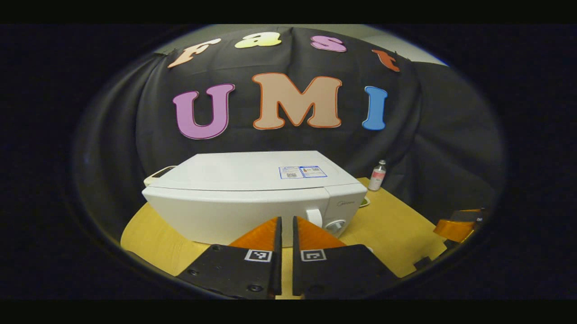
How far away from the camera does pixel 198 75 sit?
39.2cm

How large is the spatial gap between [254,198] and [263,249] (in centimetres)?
10.4

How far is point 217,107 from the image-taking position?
467mm

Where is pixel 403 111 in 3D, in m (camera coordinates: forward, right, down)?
(0.483, 0.559, -0.295)

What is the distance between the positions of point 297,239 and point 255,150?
494mm

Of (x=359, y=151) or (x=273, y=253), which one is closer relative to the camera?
(x=273, y=253)

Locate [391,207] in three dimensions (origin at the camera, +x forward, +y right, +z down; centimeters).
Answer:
(45.2, 42.1, 19.4)

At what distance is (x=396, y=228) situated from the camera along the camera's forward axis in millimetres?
329

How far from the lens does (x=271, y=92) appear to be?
0.45 metres

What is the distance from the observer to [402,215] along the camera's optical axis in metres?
0.39

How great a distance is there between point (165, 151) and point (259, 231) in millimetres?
712

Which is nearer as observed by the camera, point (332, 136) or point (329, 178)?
point (329, 178)

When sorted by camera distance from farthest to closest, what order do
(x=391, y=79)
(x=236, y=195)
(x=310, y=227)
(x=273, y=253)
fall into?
(x=391, y=79)
(x=236, y=195)
(x=310, y=227)
(x=273, y=253)

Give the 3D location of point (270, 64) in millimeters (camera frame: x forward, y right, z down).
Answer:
(404, -66, -425)

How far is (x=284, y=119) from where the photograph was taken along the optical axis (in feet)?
1.66

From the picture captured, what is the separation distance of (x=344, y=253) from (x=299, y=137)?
51.5cm

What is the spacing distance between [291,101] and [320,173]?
35.7 centimetres

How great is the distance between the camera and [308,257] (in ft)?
0.22

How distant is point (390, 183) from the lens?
27.44 inches

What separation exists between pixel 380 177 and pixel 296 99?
50.3cm

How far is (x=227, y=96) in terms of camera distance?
0.45m

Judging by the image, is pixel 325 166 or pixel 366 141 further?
pixel 366 141

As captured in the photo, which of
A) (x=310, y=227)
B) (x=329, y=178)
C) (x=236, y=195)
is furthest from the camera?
(x=329, y=178)
